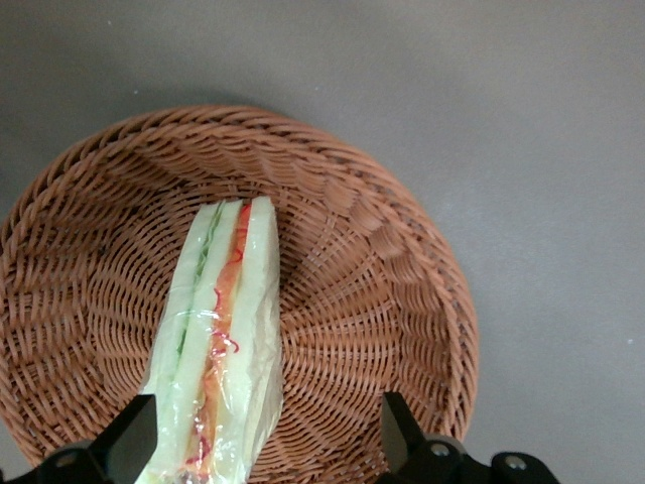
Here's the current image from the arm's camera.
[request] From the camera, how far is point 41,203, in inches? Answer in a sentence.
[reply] The distance between the lens and point 41,203 is 8.2 inches.
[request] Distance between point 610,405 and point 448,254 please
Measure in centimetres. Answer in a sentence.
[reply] The distance separating point 610,405 and point 448,254 is roughly 19.4 centimetres.
